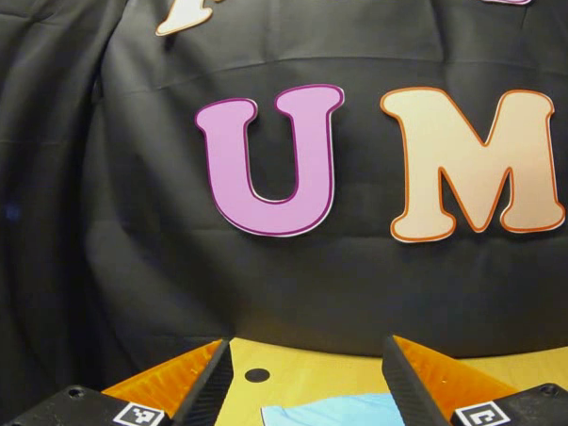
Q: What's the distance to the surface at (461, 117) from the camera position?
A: Approximately 40.5 cm
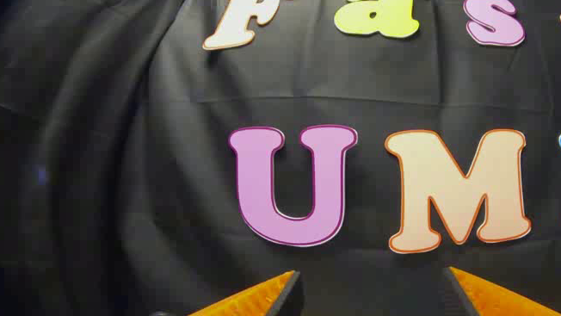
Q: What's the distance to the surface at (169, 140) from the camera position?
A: Approximately 71.2 cm
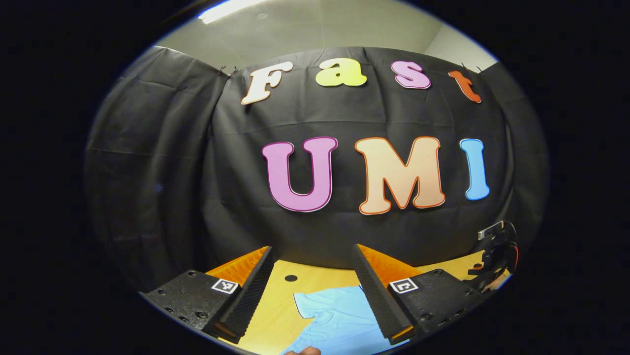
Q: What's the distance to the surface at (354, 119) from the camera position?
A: Approximately 52.0 cm
